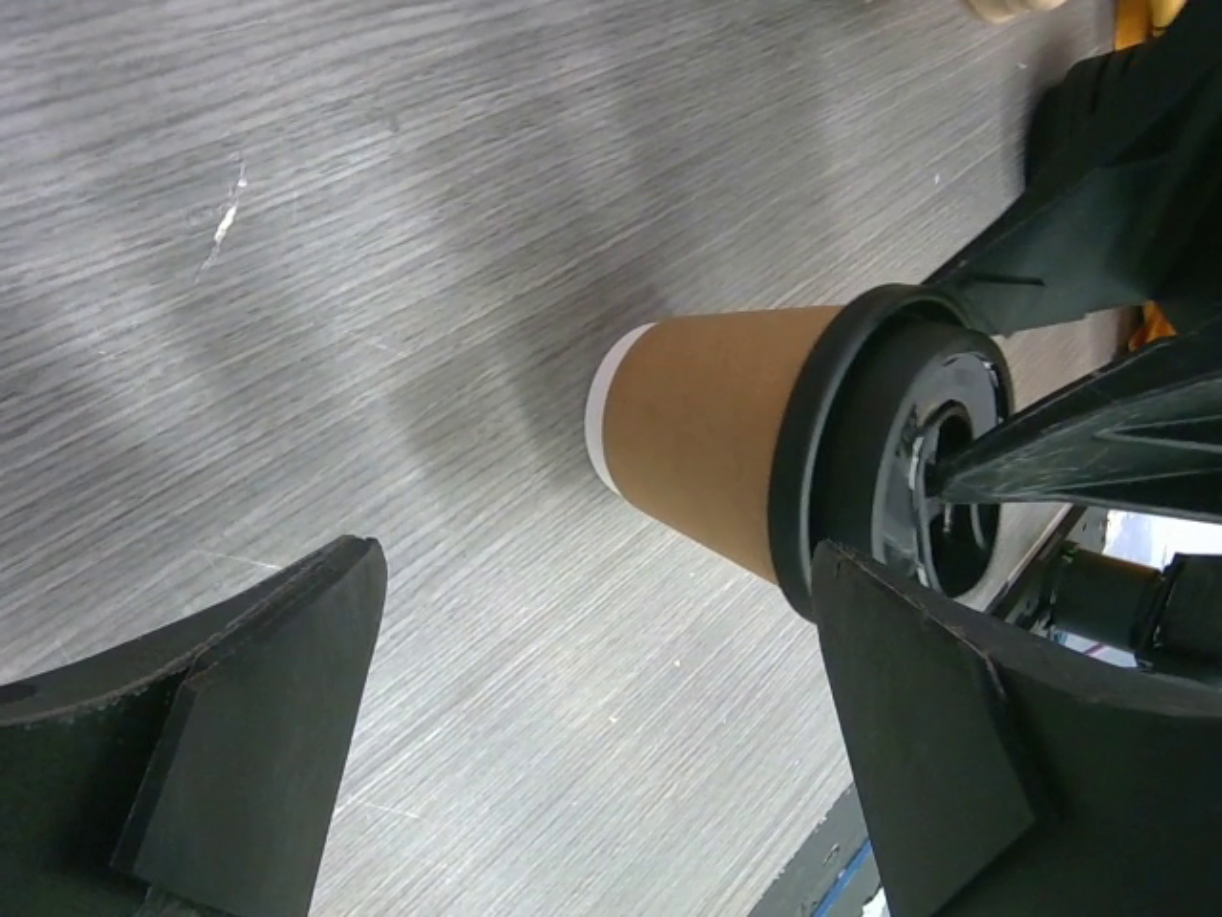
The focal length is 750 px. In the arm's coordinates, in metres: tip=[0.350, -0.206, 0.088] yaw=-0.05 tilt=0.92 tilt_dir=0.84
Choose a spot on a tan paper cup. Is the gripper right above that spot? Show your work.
Tan paper cup: at (690, 396)
Going straight down, the gripper lands at: (424, 485)
Offset right in the image ≈ 0.053 m
Offset up in the image ≈ 0.025 m
Image right, in the arm's axes = (cos(yaw), sin(yaw)) = (cos(-0.05), sin(-0.05)) = (0.999, -0.050)
Image up, in the arm's axes = (-sin(yaw), cos(yaw)) = (0.050, 0.999)
Move = offset right × image right + offset up × image up = 0.053 × (0.999, -0.050) + 0.025 × (0.050, 0.999) = (0.054, 0.022) m
Goal = tip + move = (0.350, -0.206) + (0.054, 0.022) = (0.404, -0.184) m
Distance to move = √(0.054² + 0.022²) = 0.058 m
Lined up (within 0.02 m)? 0.058 ≥ 0.02, so no
